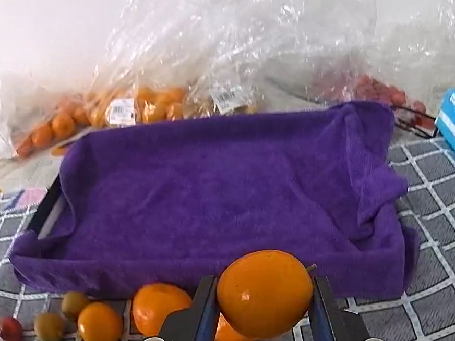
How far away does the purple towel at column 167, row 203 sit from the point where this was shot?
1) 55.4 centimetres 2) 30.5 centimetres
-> 2
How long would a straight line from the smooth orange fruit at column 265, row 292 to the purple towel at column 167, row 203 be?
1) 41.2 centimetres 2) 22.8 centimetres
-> 2
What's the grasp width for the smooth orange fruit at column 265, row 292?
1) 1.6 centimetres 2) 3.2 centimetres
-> 2
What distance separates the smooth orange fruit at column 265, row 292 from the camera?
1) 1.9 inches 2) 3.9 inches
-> 2
